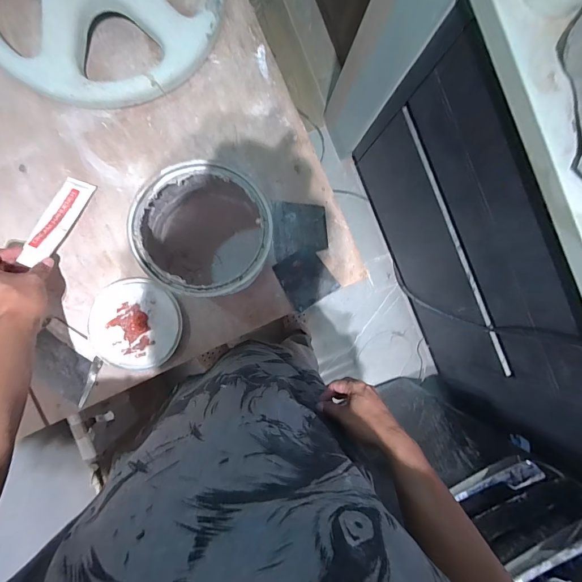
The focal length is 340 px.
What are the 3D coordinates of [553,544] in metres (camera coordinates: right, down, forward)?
(0.397, 0.383, 0.510)

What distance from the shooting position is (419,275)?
1202 mm

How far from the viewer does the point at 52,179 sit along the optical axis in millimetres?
558

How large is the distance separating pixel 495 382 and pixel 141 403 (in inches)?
41.85

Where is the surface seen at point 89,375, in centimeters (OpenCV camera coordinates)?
(-34.0, 14.2, 56.9)

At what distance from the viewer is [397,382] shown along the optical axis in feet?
4.370

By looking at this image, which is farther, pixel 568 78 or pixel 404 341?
pixel 404 341

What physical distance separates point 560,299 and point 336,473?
1.983 feet

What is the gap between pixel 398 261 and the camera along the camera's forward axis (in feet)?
4.333

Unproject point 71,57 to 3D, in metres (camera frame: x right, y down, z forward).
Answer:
(-0.342, -0.363, 0.524)

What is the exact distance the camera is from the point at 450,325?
1.127m

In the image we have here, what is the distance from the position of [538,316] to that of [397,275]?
649mm

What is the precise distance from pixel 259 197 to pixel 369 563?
1.168 ft

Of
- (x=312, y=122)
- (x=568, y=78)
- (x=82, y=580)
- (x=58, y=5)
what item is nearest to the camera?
(x=82, y=580)

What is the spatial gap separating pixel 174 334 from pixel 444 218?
766 mm

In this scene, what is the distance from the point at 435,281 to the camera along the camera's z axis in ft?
3.646

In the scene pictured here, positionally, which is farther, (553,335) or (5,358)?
(553,335)

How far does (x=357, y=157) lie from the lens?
1281mm

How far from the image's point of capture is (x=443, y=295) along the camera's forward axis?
1.096m

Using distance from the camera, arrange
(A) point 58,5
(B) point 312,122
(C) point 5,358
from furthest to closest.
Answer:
1. (B) point 312,122
2. (A) point 58,5
3. (C) point 5,358

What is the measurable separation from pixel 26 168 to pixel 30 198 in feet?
0.158

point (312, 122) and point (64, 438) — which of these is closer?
point (64, 438)

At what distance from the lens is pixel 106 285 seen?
0.571m
